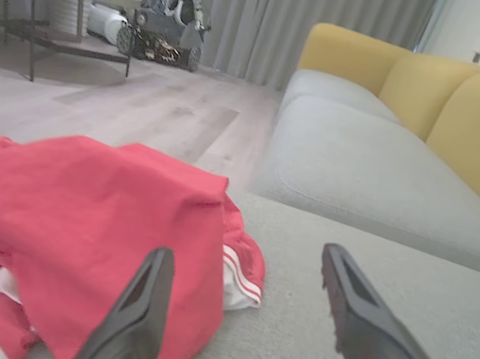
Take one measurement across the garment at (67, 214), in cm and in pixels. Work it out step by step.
Actual size ≈ 12.7 cm
Edge pixels: (46, 344), (81, 137)
Size in pixels = sqrt((81 - 46)^2 + (344 - 137)^2) = 210 px
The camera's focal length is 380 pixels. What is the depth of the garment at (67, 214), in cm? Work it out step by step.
Depth = focal length * actual size / size in pixels = 380 * 12.7 / 210 = 23.0 cm
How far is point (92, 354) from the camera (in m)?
0.069
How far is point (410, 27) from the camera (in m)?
3.265
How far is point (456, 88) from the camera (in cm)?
151.3
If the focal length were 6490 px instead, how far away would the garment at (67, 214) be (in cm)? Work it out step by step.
Depth = focal length * actual size / size in pixels = 6490 * 12.7 / 210 = 392.5 cm
